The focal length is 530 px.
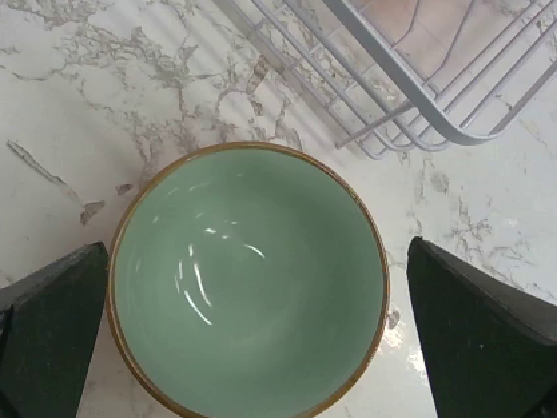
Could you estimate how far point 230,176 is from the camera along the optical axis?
0.24 metres

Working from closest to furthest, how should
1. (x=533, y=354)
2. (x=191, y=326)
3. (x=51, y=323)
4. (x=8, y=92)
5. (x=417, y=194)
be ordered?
(x=533, y=354) → (x=51, y=323) → (x=191, y=326) → (x=8, y=92) → (x=417, y=194)

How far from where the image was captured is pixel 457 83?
35.4 cm

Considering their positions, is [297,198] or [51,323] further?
[297,198]

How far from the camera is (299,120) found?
0.32 meters

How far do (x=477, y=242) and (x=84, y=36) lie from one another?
0.27 meters

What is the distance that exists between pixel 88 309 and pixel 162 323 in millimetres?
95

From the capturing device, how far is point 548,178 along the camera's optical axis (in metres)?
0.36

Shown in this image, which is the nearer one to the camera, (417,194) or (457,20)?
(417,194)

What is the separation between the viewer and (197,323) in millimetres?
242

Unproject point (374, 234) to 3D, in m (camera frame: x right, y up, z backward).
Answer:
(0.043, -0.011, -0.236)

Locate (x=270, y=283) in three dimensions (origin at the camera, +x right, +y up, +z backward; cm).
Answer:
(-0.4, -3.7, -26.1)

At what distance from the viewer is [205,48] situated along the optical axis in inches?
12.20

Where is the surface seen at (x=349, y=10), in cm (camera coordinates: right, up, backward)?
(2.8, 7.9, -20.6)

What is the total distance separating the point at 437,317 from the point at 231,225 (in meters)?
0.14

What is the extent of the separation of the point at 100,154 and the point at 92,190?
0.02 meters

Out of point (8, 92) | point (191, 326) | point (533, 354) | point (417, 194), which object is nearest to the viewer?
point (533, 354)

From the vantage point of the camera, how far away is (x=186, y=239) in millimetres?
245

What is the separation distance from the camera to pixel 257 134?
31.0 centimetres

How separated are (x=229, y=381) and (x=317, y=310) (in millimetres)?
52

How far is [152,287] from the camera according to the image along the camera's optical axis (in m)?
0.23

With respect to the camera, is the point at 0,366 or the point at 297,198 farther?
the point at 297,198

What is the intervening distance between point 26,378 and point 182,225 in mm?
144
